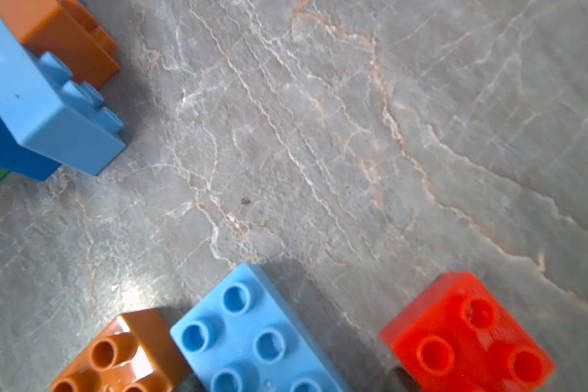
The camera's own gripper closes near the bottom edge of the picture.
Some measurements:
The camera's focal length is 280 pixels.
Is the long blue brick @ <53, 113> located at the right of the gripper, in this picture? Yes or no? no
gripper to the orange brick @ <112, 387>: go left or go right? I'd say left.
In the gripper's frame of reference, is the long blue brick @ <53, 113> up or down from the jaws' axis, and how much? It's 7.6 centimeters up.
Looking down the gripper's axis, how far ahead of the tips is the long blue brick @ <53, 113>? Around 3.6 centimeters to go.
